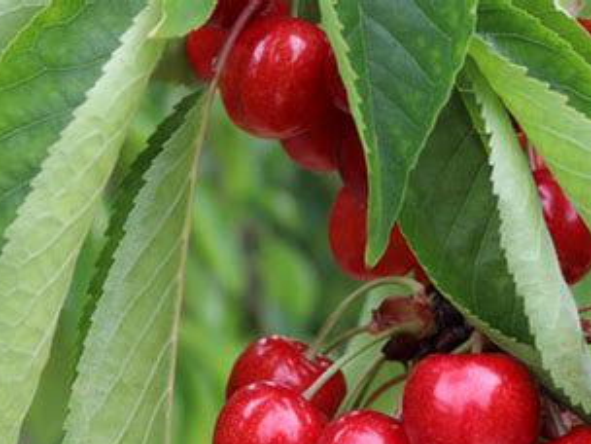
<question>Please estimate how far the green leaf at <135, 417> lies from the ripe cherry at <471, 415>.</question>
<answer>Around 6.9 cm.</answer>
<question>How far is the ripe cherry at <471, 415> from where the picture was taken?</question>
<answer>Around 37.1 cm.</answer>
<question>Give the depth of the green leaf at <135, 417> relative to the camera.</question>
<answer>Around 40.8 cm.</answer>
<question>Kindly provide the distance between the point at <508, 370> and the point at <434, 378>.</question>
<answer>Around 1.3 cm.</answer>
<question>Camera distance of the point at <434, 378>?</question>
<answer>Around 38.2 cm.</answer>
